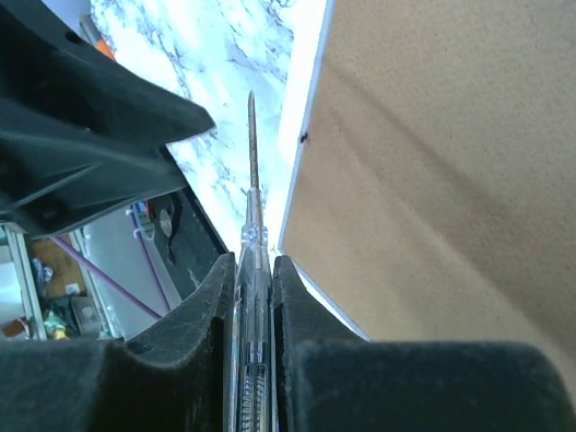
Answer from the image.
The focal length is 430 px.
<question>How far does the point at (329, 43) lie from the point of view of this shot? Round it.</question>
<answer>About 0.19 metres.</answer>
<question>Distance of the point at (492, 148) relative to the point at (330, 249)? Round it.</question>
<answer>About 0.10 metres.</answer>
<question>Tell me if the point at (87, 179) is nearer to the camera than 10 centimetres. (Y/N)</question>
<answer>N.</answer>
